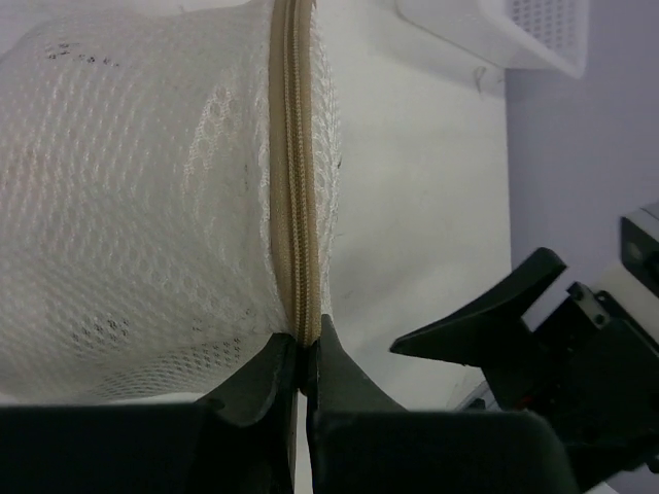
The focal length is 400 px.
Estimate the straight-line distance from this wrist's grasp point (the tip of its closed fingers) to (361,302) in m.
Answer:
0.250

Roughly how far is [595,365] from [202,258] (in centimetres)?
21.0

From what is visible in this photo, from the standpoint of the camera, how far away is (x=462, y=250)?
0.541 m

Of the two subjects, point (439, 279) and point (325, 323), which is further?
point (439, 279)

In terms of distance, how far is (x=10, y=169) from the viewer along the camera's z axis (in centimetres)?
12.6

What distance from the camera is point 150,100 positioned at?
0.424 ft

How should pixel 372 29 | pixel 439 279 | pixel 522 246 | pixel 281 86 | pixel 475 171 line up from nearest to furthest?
pixel 281 86
pixel 372 29
pixel 439 279
pixel 475 171
pixel 522 246

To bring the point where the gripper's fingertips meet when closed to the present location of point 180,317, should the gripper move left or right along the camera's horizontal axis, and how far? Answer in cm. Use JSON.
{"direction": "left", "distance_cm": 4.4}

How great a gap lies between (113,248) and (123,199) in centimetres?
1.6

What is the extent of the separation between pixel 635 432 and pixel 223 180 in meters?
0.210

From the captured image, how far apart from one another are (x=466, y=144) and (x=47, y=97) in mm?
498

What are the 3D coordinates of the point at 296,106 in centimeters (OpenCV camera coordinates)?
(-1.1, -4.0, 11.1)

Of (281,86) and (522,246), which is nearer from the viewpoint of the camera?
(281,86)

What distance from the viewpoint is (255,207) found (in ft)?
0.384

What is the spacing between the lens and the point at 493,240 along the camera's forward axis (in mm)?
612

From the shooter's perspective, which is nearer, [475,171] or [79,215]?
[79,215]

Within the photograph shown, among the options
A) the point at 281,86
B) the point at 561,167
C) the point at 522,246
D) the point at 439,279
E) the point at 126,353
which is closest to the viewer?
the point at 281,86

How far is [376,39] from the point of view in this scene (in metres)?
0.394

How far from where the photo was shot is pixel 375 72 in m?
0.394

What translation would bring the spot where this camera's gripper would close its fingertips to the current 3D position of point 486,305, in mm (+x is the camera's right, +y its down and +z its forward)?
(106, 11, 112)

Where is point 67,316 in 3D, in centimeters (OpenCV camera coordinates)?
(-9.1, 2.2, 13.4)

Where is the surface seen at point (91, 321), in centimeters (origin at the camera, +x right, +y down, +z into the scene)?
(-8.3, 2.4, 13.5)

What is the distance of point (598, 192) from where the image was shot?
1.999ft

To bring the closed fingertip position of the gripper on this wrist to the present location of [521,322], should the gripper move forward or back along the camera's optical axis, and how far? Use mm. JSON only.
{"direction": "forward", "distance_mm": 120}

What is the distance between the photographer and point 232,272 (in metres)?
0.125

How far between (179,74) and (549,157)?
655 millimetres

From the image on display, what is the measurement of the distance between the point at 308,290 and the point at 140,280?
57 mm
